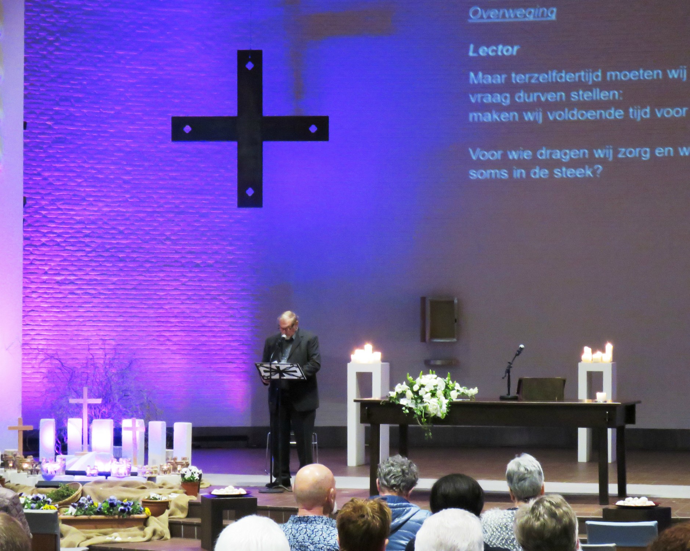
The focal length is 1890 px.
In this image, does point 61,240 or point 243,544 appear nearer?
point 243,544

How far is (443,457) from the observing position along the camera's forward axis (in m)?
17.8

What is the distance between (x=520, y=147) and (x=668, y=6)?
79.6 inches

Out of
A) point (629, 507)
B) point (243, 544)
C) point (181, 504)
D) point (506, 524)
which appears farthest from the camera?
point (181, 504)

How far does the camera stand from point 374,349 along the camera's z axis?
1952 centimetres

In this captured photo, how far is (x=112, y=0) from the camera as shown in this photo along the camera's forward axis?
64.7 feet

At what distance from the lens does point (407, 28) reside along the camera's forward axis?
64.1ft

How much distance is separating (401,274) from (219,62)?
292 cm

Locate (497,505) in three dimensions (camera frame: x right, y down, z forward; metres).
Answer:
(1.00, 1.51, 12.38)

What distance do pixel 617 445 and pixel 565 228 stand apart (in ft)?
20.7

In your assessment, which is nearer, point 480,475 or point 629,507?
point 629,507

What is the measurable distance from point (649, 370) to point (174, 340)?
486 centimetres

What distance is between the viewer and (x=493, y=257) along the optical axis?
1925 cm

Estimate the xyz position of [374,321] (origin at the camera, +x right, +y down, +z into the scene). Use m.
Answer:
(0.30, 0.48, 19.49)

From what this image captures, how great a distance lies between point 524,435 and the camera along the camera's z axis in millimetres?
19173

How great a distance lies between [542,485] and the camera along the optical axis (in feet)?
24.5

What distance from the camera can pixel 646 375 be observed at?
61.5 ft

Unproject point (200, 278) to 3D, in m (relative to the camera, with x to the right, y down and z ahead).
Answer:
(-1.50, 0.03, 19.63)

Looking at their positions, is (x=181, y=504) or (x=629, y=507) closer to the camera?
(x=629, y=507)

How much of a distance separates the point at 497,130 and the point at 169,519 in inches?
299

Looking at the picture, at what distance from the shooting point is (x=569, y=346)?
1898 cm

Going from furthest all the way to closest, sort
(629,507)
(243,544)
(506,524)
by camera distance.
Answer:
(629,507) > (506,524) > (243,544)

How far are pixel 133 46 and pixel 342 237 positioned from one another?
2960 mm
